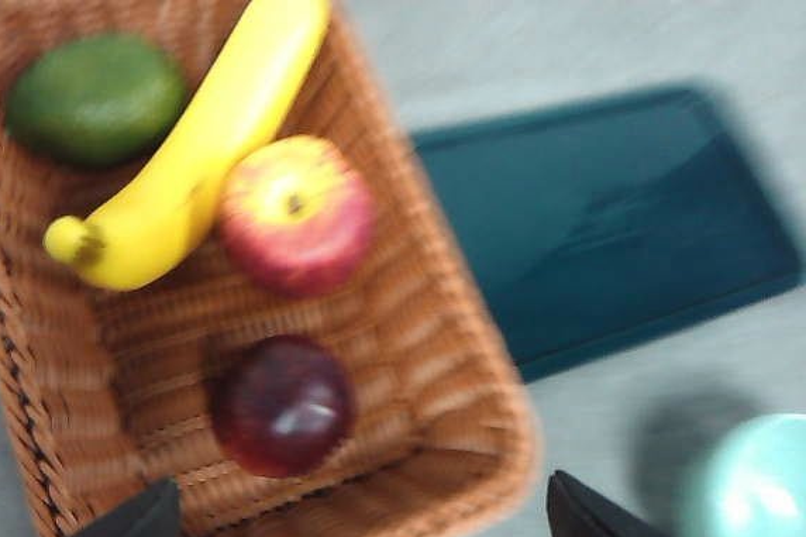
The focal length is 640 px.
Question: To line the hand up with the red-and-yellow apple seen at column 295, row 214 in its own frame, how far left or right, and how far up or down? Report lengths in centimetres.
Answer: Left: 3.1 centimetres, up: 2.5 centimetres.

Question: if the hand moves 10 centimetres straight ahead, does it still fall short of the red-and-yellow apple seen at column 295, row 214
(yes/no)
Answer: Yes.

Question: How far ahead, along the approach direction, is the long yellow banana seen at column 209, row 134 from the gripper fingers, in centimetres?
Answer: 20.6 centimetres.

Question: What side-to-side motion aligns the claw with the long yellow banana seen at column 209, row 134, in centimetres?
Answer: Left: 7.3 centimetres.

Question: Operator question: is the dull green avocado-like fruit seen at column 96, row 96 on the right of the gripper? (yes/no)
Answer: No.

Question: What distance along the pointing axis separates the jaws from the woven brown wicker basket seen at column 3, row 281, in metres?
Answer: 0.137 metres.

